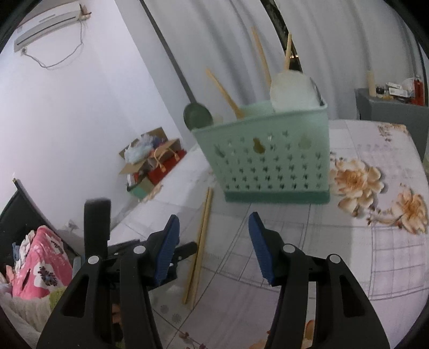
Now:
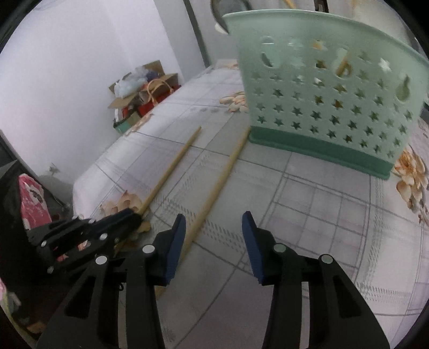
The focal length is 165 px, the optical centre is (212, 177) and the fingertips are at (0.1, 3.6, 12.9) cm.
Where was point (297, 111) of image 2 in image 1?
[245, 178]
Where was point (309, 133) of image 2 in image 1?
[256, 189]
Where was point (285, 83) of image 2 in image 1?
[234, 164]
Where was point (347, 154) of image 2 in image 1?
[286, 195]
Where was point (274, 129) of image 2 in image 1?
[236, 191]
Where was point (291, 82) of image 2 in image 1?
[236, 163]
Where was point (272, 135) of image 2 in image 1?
[236, 195]
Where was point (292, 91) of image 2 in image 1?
[238, 168]
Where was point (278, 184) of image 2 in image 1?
[240, 225]
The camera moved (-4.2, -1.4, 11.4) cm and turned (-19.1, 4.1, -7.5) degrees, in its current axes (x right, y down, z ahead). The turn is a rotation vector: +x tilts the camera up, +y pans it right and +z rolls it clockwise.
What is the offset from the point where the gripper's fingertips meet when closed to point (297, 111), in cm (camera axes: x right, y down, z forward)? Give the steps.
Match in image 1: (245, 178)
Lens distortion: too large to triangulate
Estimated depth ≈ 13.0 cm
Right of the camera ≈ 7.9 cm
Down from the camera ≈ -6.1 cm
From the fingertips = (right, down, depth) - fingertips = (7.9, -6.1, 13.0) - (0.1, 3.6, 12.9) = (7.8, -9.7, 0.1) cm
Between the fingers? no
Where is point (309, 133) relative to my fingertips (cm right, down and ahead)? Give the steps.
Match in image 1: (256, 189)
Lens distortion: too large to triangulate
Estimated depth ≈ 14.0 cm
Right of the camera ≈ 9.6 cm
Down from the camera ≈ -4.3 cm
From the fingertips = (right, down, depth) - fingertips = (9.6, -4.3, 14.0) - (0.1, 3.6, 12.9) = (9.5, -7.9, 1.1) cm
Between the fingers? no
